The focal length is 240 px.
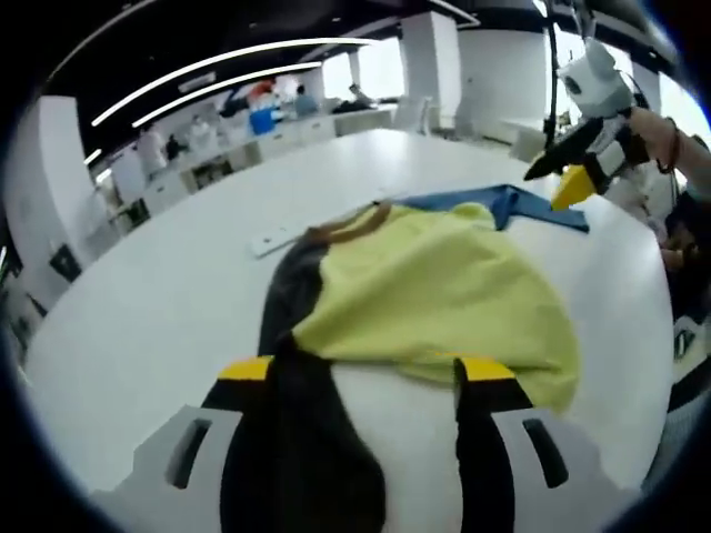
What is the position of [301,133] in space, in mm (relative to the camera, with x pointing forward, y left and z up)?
(1936, 589, 1203)

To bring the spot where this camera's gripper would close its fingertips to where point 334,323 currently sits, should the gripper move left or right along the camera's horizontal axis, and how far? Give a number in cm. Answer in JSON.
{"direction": "left", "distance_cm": 2.1}

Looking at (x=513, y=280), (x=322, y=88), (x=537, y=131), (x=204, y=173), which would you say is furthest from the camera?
(x=322, y=88)

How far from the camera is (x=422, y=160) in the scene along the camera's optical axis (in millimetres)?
568

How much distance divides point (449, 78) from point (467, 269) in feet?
14.806

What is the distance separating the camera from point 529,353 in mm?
135

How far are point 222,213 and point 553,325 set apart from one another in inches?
23.21

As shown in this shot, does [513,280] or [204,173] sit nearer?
[513,280]

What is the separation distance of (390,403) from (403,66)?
16.735 feet

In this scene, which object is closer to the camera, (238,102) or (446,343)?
(446,343)

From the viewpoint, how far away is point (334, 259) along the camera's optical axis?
0.897 feet

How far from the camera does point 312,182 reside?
1.677 ft

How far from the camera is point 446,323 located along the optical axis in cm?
17.4

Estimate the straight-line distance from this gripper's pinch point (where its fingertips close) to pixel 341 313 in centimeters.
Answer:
6.5

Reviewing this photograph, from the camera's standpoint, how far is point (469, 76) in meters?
3.094

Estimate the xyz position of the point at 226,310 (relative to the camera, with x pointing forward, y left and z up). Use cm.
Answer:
(24.0, 16.2, -5.7)

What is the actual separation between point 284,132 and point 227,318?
2103 millimetres

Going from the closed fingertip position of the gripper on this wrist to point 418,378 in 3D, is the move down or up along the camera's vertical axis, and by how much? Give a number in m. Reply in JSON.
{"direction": "down", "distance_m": 0.041}

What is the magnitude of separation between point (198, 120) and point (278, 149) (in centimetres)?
437.6

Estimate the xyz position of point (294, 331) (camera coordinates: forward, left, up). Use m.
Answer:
(0.177, 0.055, -0.055)

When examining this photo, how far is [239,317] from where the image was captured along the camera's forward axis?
0.230m

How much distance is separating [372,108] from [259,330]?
2755 mm

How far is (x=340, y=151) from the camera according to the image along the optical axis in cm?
71.0

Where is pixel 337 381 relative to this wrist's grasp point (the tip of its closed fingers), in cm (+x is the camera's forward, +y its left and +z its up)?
(4.7, 1.9, -4.5)

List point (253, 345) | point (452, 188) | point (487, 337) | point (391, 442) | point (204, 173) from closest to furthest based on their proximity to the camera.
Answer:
point (391, 442) < point (487, 337) < point (253, 345) < point (452, 188) < point (204, 173)

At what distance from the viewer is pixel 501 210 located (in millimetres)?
325

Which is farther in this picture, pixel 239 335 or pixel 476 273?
pixel 239 335
